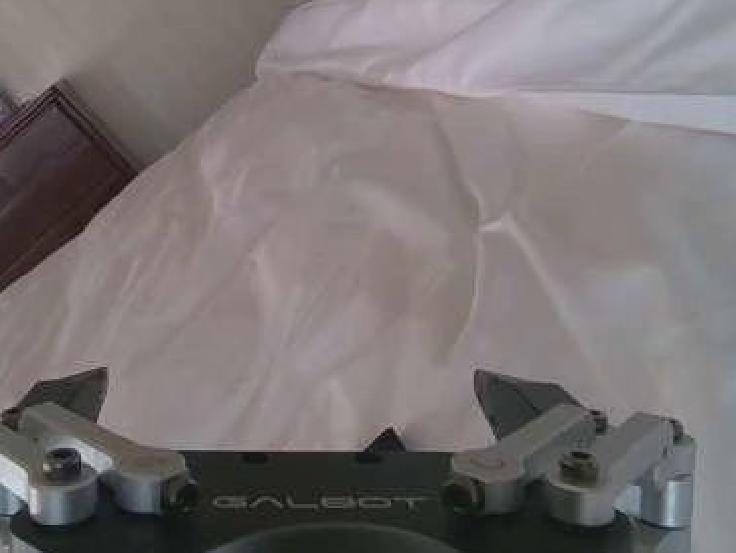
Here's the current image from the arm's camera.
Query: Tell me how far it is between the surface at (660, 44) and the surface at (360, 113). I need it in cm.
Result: 45.0 centimeters
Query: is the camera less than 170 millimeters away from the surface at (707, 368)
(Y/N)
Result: N
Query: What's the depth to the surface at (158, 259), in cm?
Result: 94.8 centimeters
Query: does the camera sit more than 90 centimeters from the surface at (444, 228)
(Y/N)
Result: N
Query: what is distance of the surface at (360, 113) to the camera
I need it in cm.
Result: 87.8 centimeters
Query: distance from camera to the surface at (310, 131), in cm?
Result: 91.0 centimeters
